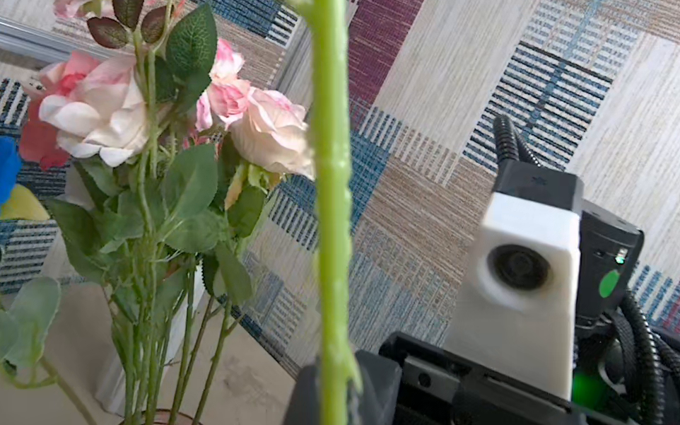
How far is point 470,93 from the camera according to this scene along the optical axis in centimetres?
80.9

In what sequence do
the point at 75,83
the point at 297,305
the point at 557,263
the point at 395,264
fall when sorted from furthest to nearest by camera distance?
1. the point at 297,305
2. the point at 395,264
3. the point at 75,83
4. the point at 557,263

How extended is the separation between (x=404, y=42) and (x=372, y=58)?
2.75 inches

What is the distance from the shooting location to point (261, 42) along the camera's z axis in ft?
2.902

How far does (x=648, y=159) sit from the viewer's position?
2.299 feet

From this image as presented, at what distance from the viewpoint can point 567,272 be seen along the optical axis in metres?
0.172

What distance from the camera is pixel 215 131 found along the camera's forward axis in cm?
32.2

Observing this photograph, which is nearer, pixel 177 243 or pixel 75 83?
pixel 75 83

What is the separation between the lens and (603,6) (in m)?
0.701

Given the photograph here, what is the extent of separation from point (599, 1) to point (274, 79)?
0.615m

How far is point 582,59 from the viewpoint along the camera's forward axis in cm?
72.3

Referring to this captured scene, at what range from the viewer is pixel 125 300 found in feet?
1.156

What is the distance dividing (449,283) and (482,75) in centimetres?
34.4

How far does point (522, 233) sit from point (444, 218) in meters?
0.688

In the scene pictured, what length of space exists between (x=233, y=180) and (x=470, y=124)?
56.4 centimetres

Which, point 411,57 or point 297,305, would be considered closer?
point 411,57

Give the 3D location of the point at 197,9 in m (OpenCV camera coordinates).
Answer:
(-0.088, -0.118, 0.278)

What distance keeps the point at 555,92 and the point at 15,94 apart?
79.1cm

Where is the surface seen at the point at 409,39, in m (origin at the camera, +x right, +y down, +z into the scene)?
(0.131, -0.307, 0.854)

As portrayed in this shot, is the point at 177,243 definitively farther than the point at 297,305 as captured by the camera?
No

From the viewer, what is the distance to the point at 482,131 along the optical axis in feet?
2.643

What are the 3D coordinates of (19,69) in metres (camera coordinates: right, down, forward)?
(-0.418, -0.177, 0.602)

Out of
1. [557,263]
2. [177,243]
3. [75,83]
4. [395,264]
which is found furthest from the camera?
[395,264]
